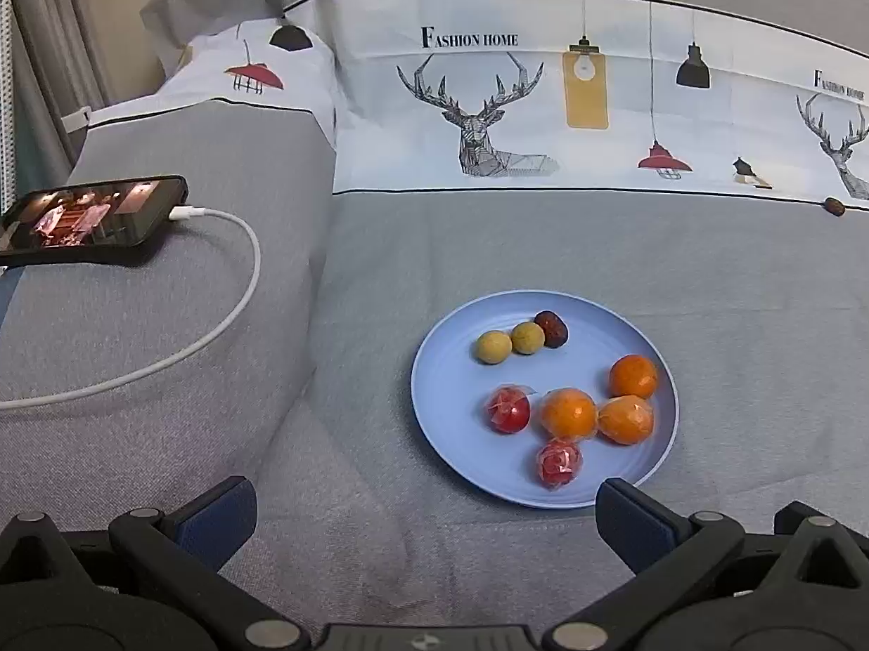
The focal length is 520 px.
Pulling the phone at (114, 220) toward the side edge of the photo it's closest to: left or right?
Left
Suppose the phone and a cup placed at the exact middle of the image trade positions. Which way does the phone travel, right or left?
Right
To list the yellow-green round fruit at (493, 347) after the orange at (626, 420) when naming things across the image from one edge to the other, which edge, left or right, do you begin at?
Right
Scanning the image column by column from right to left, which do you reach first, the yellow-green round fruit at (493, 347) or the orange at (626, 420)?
The orange
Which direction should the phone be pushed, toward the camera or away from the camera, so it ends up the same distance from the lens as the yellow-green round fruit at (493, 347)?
Away from the camera
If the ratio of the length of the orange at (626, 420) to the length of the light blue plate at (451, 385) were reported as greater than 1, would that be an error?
Yes
